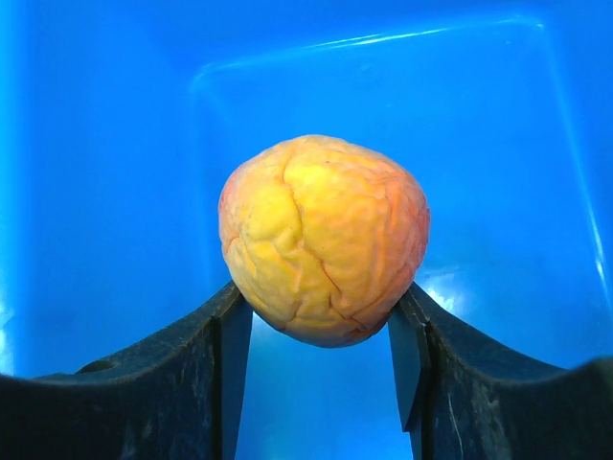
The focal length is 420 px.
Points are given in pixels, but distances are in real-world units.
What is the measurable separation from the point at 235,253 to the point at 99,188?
0.12 meters

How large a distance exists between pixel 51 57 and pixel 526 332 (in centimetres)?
27.5

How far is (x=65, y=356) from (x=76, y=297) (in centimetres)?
2.3

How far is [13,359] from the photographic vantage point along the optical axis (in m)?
0.14

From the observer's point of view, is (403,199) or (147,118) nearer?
(403,199)

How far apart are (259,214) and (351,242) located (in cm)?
2.2

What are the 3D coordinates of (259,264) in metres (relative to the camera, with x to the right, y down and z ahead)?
(-0.011, 0.008, 0.099)

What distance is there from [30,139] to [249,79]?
15.4cm

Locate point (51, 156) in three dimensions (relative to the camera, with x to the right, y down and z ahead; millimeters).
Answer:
(-101, -29, 173)

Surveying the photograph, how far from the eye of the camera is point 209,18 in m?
0.26

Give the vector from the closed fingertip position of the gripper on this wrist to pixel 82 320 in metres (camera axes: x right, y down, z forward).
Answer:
(-0.096, 0.017, 0.025)

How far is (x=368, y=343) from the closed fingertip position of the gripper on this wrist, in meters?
0.11

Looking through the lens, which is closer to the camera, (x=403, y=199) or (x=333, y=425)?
(x=403, y=199)

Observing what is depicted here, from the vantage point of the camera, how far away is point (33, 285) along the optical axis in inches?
6.13

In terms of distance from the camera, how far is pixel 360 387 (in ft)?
0.80

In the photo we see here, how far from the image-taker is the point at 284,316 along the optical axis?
0.10 meters

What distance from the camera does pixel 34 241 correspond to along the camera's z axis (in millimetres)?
159

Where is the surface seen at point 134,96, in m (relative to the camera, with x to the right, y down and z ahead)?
(-0.094, -0.073, 0.236)

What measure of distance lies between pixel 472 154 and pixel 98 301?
22.1 centimetres

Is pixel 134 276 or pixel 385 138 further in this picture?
pixel 385 138

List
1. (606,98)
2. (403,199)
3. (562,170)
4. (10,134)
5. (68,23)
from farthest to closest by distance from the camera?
(562,170) > (606,98) > (68,23) > (10,134) > (403,199)

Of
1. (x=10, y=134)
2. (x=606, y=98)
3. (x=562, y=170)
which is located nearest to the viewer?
(x=10, y=134)

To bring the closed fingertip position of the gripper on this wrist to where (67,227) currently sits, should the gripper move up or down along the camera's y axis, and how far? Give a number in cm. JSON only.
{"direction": "up", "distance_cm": 2.0}

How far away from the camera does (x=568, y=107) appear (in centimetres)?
24.7

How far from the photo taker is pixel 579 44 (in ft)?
0.76

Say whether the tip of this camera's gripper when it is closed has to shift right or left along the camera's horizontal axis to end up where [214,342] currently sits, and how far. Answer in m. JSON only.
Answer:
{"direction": "left", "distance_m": 0.027}

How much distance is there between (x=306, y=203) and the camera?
0.312 ft
